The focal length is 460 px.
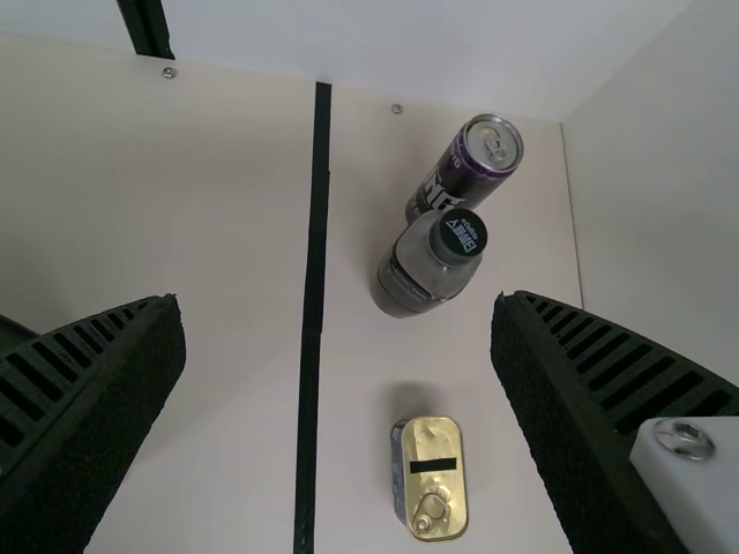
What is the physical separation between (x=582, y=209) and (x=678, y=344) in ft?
0.650

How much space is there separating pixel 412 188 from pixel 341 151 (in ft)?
0.297

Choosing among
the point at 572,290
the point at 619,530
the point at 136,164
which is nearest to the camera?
the point at 619,530

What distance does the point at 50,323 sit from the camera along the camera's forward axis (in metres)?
0.396

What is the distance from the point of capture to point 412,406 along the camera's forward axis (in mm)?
448

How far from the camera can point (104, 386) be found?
7.9 centimetres

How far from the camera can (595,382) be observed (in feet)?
0.262

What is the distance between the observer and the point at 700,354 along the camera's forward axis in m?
0.384

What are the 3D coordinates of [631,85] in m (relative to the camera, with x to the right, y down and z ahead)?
(0.279, -0.204, 0.480)

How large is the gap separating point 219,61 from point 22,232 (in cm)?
26.4

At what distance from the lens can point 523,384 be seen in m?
0.096

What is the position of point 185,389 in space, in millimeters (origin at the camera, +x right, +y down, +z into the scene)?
(-166, 101, 405)

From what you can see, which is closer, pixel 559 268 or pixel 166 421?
pixel 166 421

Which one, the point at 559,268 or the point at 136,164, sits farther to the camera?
the point at 559,268

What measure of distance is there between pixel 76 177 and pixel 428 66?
382mm

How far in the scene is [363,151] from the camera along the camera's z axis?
51.4 centimetres

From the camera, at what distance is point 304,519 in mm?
399

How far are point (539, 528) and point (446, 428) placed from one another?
15.7 centimetres

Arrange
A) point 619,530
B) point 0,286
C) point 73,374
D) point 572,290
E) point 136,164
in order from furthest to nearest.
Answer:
point 572,290 > point 136,164 > point 0,286 > point 73,374 > point 619,530

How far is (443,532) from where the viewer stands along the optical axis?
0.377 meters

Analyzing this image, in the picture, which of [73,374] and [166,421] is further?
[166,421]

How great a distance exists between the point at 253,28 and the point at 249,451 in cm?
41.0

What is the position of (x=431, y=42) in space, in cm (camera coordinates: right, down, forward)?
(6.3, -24.4, 46.9)
